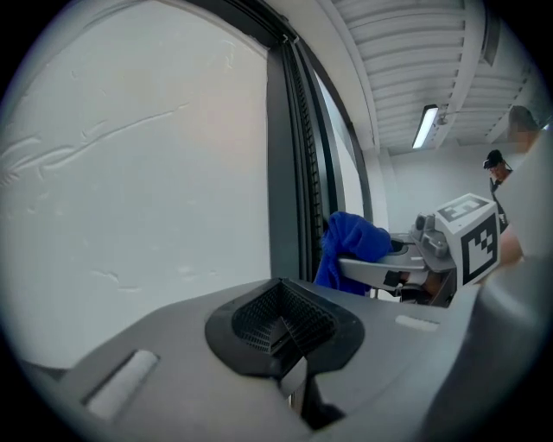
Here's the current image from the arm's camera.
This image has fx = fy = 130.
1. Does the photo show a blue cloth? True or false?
true
